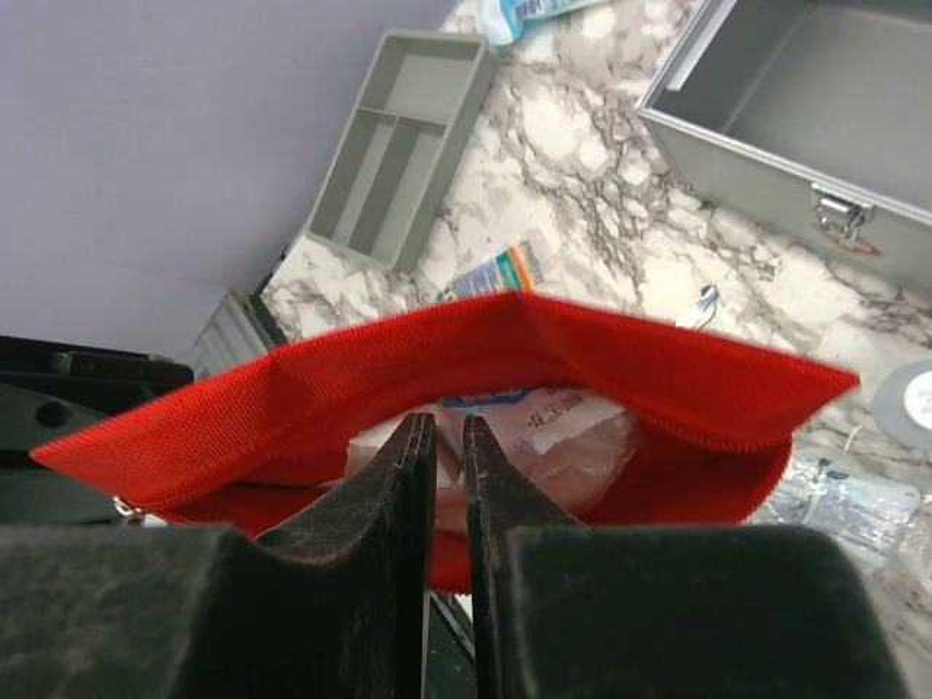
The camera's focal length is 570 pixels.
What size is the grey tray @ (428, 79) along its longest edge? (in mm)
That's around 234 millimetres.

